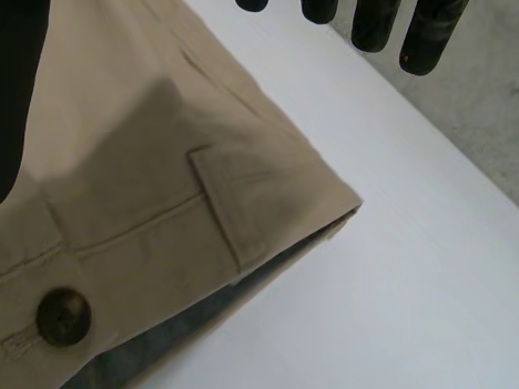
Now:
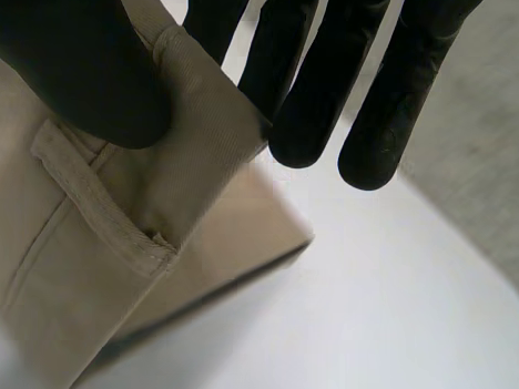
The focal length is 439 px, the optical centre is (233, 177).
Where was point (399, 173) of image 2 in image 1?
[428, 119]
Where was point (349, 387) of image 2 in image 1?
[411, 381]
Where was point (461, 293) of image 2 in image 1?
[507, 252]
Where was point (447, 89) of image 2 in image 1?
[487, 20]
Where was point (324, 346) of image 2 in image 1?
[378, 332]
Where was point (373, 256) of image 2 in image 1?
[415, 216]
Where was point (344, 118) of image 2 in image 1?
[366, 58]
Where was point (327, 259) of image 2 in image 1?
[369, 223]
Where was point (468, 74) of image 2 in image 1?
[514, 2]
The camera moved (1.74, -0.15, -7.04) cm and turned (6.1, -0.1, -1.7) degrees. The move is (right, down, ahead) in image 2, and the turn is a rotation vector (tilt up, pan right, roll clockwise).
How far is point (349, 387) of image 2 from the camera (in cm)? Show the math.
In image 1: (411, 381)
Lens distortion: small
Without the rotation = (411, 381) rotated by (-6.1, 0.1, 1.7) degrees = (415, 447)
Parallax in x = 415 - 349 = 66 px
Pixels from centre = 415 - 233 = 182 px
Depth = (focal length * move right - pixels from centre * move ahead) / parallax = (439 * 1.74 - 182 * (-7.04)) / 66 = (763.86 - (-1281.28)) / 66 = 2045.14 / 66 = 31.0 cm
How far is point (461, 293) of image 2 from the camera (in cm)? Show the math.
In image 1: (507, 252)
Lens distortion: small
Without the rotation = (507, 252) rotated by (-6.1, 0.1, 1.7) degrees = (512, 310)
Parallax in x = 512 - 461 = 51 px
Pixels from centre = 512 - 233 = 279 px
Depth = (focal length * move right - pixels from centre * move ahead) / parallax = (439 * 1.74 - 279 * (-7.04)) / 51 = (763.86 - (-1964.16)) / 51 = 2728.02 / 51 = 53.5 cm
